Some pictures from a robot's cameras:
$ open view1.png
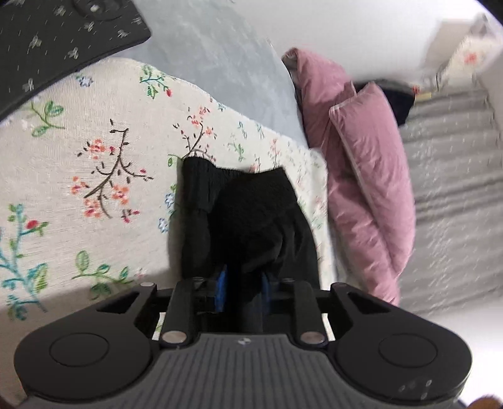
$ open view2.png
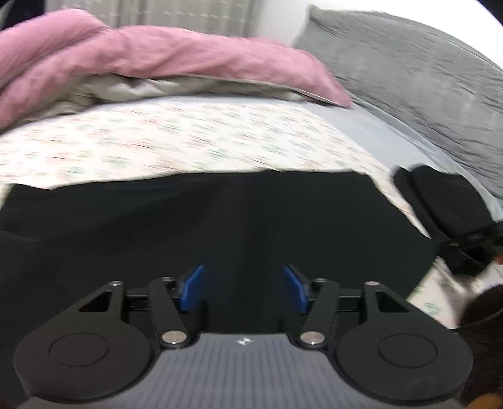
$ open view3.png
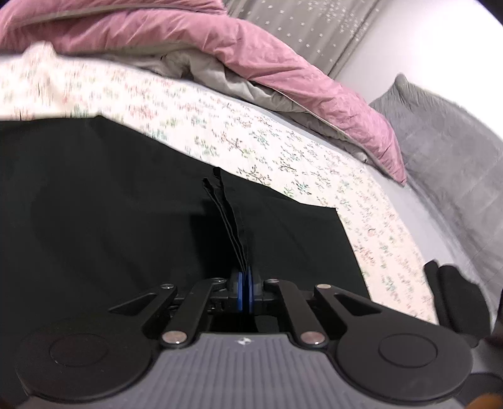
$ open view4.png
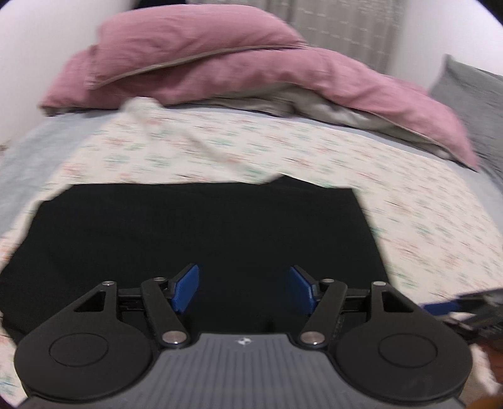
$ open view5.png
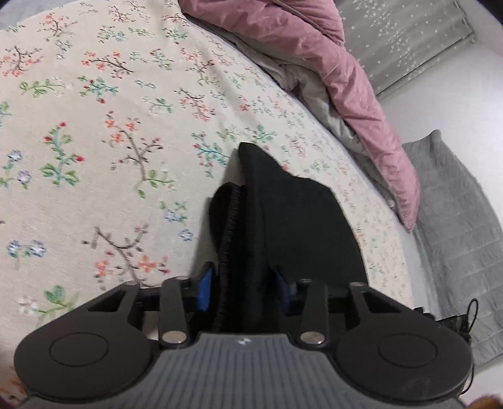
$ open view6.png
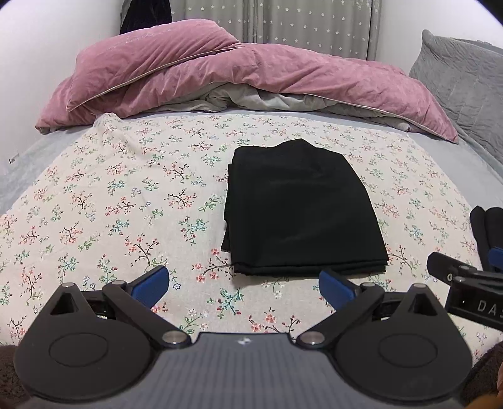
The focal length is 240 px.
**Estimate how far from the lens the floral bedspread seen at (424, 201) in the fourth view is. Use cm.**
39.7 centimeters

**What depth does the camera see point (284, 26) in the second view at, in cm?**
162.8 centimeters

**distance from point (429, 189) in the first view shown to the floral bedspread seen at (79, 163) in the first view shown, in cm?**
254.3 centimeters

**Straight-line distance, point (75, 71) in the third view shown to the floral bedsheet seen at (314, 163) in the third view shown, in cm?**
55.9 centimeters

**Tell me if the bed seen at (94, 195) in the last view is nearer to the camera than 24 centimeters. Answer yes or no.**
no

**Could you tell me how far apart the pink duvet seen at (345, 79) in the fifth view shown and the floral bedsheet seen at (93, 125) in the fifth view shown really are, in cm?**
62.8 centimeters

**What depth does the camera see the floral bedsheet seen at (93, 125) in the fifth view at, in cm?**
13.8 centimeters

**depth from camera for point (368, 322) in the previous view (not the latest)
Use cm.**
6.1 centimeters

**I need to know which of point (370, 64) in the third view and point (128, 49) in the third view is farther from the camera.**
point (370, 64) in the third view

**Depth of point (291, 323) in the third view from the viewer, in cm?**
6.7 centimeters

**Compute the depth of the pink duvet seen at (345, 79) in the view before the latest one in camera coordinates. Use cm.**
52.2 centimeters

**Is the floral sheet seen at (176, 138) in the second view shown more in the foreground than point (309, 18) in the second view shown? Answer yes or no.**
yes

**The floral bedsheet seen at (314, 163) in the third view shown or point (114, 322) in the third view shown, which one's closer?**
point (114, 322) in the third view shown

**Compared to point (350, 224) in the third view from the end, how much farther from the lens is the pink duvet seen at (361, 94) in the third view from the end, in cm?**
28.3 centimeters

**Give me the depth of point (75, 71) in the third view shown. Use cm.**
31.1 centimeters

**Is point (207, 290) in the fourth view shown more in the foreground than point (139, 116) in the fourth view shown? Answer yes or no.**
yes

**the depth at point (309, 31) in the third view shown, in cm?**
162.1 centimeters

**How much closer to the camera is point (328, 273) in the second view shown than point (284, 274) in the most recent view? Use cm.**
5.1 centimeters

